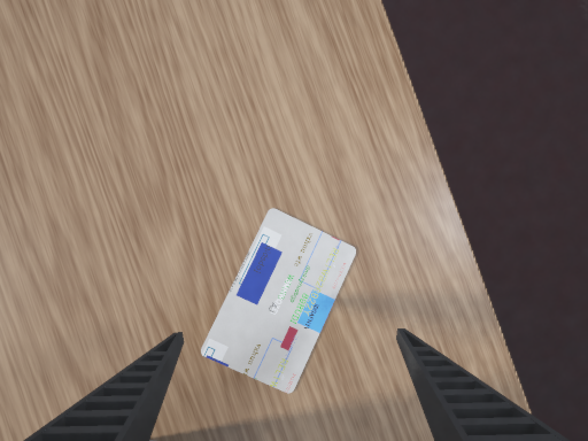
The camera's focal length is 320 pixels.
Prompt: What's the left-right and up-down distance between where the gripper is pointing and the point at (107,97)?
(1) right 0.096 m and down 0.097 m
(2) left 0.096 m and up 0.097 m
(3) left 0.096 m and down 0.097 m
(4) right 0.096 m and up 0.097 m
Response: 2

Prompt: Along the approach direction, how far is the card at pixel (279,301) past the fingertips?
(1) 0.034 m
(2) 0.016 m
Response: 1

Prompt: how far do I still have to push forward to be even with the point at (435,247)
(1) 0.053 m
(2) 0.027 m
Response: 1

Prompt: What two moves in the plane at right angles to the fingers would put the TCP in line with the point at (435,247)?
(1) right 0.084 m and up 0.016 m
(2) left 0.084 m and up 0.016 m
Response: 1

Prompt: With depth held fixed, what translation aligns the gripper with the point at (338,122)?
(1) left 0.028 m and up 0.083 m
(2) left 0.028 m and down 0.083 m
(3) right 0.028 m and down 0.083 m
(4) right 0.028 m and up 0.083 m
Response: 4

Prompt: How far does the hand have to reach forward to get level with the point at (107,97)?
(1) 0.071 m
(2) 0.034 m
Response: 1

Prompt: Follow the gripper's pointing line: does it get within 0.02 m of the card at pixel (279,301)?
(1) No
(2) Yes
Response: 2

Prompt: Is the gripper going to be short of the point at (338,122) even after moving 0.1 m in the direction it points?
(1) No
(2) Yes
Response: 1

